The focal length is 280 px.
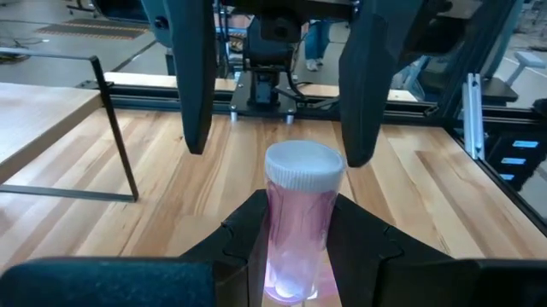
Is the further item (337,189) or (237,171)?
(237,171)

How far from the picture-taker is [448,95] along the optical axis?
511mm

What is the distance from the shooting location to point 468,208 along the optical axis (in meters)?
0.36

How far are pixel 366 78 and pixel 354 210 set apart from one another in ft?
0.14

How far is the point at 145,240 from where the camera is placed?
0.977ft

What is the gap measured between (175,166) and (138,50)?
362.2 centimetres

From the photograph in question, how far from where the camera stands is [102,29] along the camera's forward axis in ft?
13.23

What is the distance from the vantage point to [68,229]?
0.30 m

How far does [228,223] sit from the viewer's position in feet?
0.25

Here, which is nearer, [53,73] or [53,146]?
[53,146]

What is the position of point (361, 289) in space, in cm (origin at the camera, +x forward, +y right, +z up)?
(7.1, 2.2, -3.5)

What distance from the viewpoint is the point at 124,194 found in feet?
1.15

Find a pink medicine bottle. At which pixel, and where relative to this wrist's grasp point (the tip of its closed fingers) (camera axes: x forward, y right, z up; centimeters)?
[298,223], offset (-1.4, -0.2, -0.4)

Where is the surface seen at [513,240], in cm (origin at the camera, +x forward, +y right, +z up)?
(32.5, 28.2, -10.0)

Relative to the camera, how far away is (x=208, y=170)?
398 millimetres

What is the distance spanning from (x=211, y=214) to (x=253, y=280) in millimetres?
281

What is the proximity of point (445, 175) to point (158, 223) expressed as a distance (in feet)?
1.35
